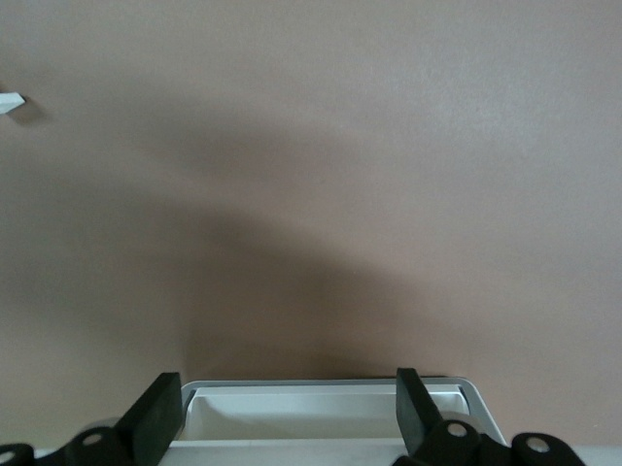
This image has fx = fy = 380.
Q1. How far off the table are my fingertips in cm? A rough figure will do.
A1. 17 cm

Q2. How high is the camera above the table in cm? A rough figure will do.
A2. 30 cm

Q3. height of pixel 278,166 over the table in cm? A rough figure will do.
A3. 0 cm

